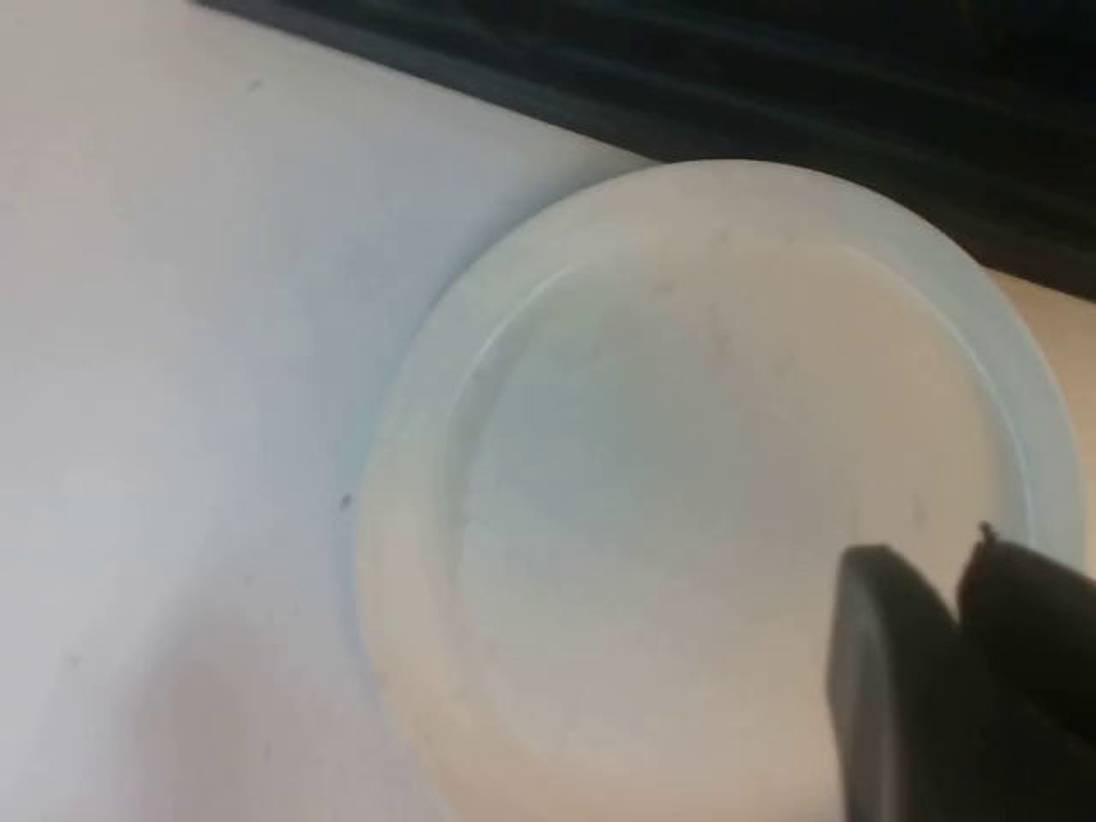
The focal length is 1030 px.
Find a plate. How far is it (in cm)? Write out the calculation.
Position in the image: (716, 375)
Opposite edges: (363, 491), (1081, 491)
Span in the image = 1081 - 363 = 718 px
True span: about 19.1 cm
Depth = focal length * true span / span in the image = 1030 * 19.1 / 718 = 27.4 cm
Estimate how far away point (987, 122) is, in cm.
22.9
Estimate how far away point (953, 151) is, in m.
0.234
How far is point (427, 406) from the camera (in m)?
0.313
